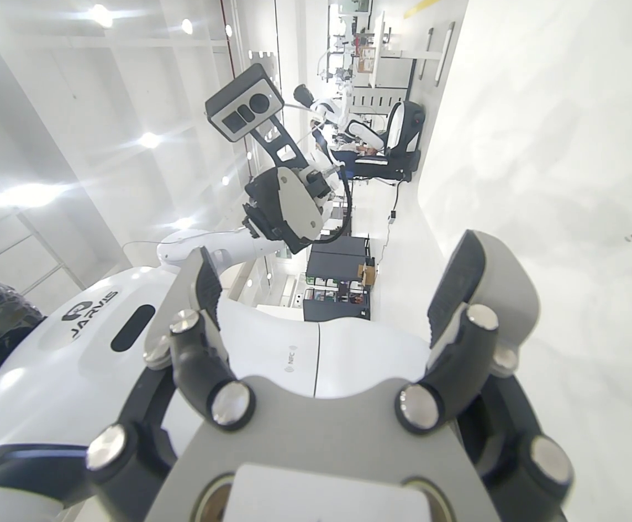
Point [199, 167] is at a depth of 5.4 m.
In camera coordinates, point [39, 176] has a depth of 3.2 m.
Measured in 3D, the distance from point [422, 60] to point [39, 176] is 4.9 m.
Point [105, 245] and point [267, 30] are 6.0 m apart.
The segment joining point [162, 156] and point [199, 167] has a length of 0.9 m.
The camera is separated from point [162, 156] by 4.6 m.
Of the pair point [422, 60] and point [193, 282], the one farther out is point [422, 60].
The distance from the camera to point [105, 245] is 4.1 m.
